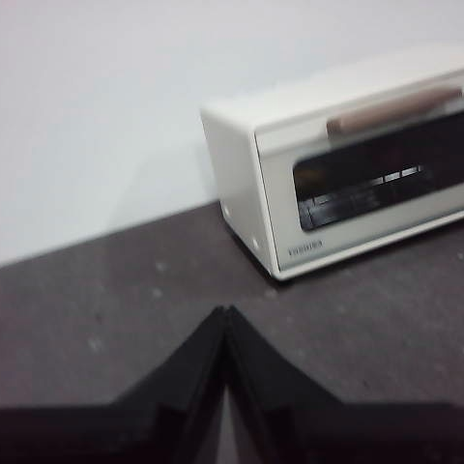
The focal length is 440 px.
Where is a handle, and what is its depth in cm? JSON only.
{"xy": [416, 103], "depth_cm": 42.4}
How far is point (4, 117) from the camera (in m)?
0.686
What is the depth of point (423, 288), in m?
0.467
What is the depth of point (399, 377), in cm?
37.0
